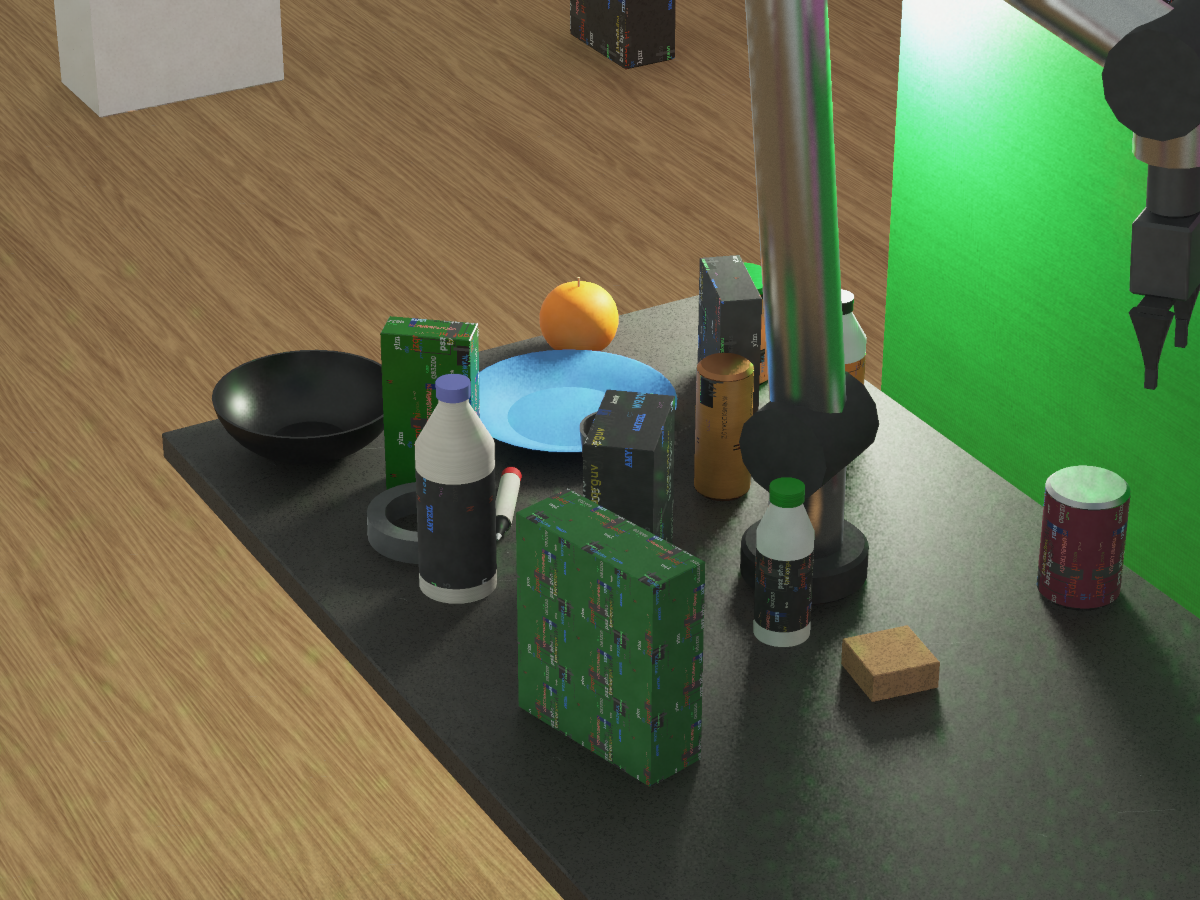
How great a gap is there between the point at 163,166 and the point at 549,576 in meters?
3.169

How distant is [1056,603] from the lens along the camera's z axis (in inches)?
100.57

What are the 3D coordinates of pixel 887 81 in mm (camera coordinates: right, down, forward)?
(568, -727, 5704)

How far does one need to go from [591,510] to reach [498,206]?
9.510 feet

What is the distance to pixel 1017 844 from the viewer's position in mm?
2256

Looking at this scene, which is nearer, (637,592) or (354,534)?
(637,592)

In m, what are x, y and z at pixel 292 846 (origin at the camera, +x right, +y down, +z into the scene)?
(-0.376, 0.485, 3.536)

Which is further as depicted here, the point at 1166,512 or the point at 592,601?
the point at 1166,512

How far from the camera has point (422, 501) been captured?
8.288 ft

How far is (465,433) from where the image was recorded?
2.493 metres

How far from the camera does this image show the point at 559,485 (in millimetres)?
2744

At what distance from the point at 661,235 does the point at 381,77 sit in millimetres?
912

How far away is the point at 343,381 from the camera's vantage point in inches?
112.72

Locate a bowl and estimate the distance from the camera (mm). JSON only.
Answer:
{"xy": [302, 405], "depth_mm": 2859}

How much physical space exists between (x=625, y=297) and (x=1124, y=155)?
2.096m

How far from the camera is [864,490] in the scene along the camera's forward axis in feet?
8.980

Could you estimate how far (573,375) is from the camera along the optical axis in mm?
2919

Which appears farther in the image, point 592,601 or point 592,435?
point 592,435
